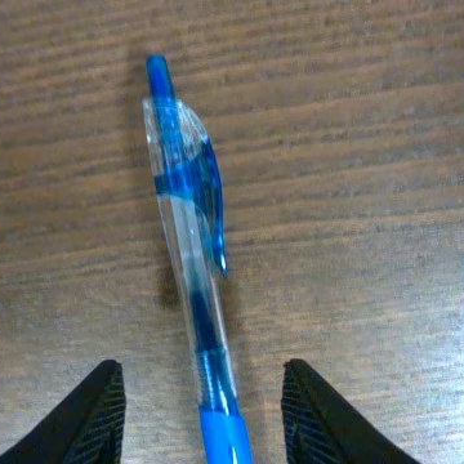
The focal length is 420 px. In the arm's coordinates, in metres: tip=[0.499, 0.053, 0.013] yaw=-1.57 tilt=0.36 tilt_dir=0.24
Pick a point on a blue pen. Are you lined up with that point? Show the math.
Blue pen: at (183, 160)
Spot straight below the gripper: (208, 358)
Offset right in the image ≈ -0.007 m
Offset up in the image ≈ 0.051 m
Image right, in the arm's axes = (cos(yaw), sin(yaw)) = (cos(-1.57), sin(-1.57)) = (0.001, -1.000)
Image up, in the arm's axes = (-sin(yaw), cos(yaw)) = (1.000, 0.001)
Move = offset right × image right + offset up × image up = -0.007 × (0.001, -1.000) + 0.051 × (1.000, 0.001) = (0.051, 0.007) m
Target = tip + move = (0.499, 0.053) + (0.051, 0.007) = (0.550, 0.060) m
Length of the move = √(0.051² + 0.007²) = 0.051 m
Lined up (within 0.02 m)? 0.051 ≥ 0.02, so no
